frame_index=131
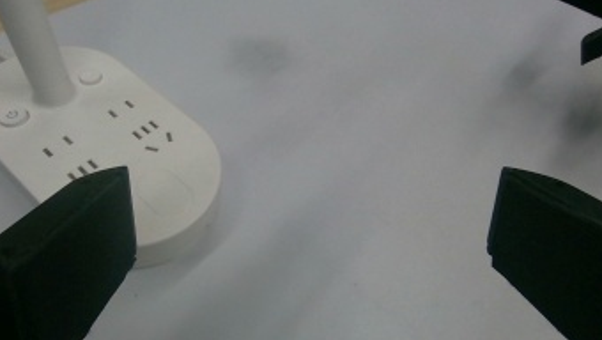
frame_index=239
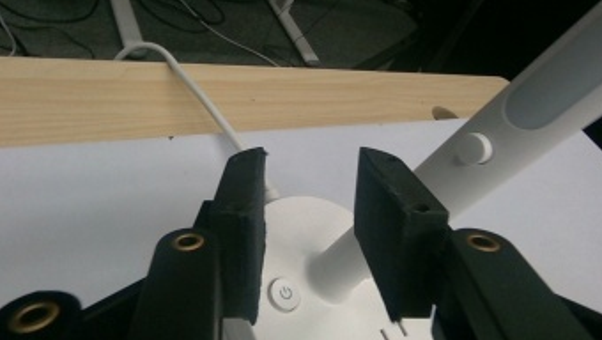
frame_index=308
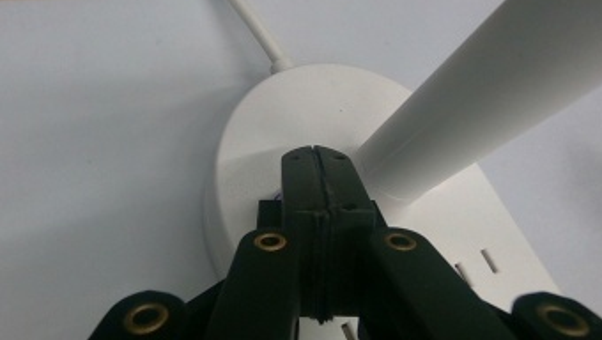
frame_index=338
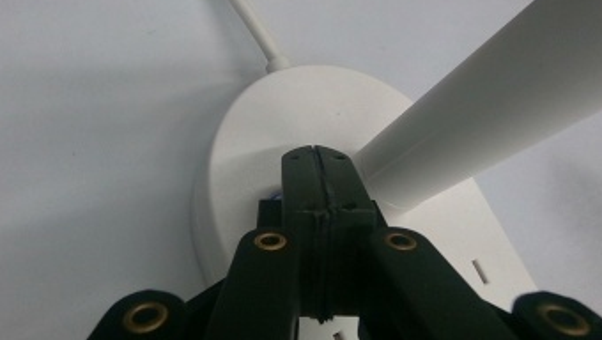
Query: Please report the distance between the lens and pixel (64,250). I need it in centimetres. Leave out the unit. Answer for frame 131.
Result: 6.4
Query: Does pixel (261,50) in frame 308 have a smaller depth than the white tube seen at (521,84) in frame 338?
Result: nope
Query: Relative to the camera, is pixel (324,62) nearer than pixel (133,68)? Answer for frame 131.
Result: nope
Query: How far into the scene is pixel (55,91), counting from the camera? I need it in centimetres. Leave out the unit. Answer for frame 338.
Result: 12.8
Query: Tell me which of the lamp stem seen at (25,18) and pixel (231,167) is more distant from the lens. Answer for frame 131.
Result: pixel (231,167)
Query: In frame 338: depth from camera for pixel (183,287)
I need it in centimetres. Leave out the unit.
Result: 12.0
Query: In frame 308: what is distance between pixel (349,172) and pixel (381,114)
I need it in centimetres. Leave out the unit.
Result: 6.0
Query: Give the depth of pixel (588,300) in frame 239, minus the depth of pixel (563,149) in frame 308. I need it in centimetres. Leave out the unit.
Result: 12.2
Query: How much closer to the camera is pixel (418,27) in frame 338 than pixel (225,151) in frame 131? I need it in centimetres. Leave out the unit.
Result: 4.8
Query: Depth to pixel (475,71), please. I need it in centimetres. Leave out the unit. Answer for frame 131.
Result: 39.1
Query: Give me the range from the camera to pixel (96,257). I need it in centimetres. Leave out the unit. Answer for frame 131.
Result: 7.3
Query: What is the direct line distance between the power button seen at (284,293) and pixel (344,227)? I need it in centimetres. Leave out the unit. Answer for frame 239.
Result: 6.0
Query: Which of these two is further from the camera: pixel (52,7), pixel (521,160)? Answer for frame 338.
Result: pixel (521,160)
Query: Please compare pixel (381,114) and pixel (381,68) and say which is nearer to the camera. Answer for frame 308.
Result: pixel (381,114)
